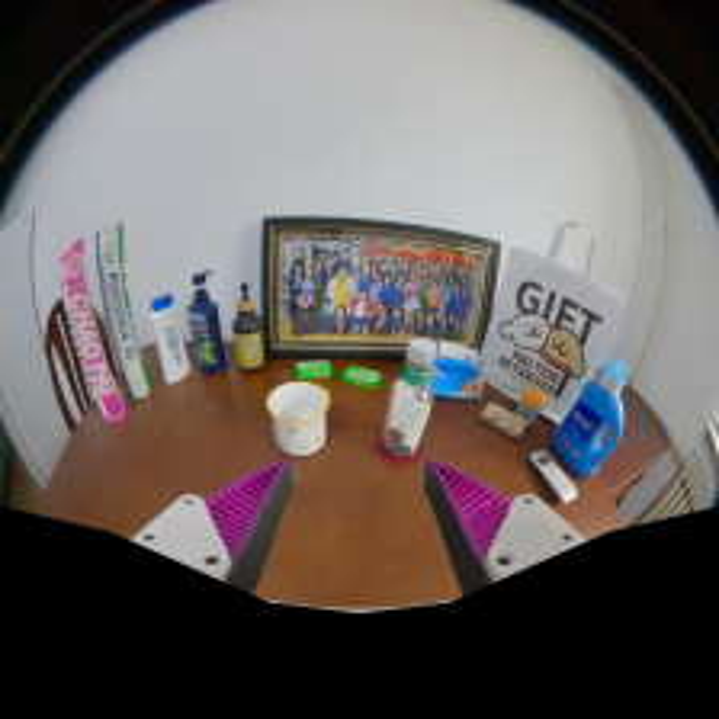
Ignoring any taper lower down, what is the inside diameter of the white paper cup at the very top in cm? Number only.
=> 8.8
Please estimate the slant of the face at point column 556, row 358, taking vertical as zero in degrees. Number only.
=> 1
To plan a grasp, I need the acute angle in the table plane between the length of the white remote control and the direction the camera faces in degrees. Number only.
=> 15
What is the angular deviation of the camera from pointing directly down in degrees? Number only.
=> 59
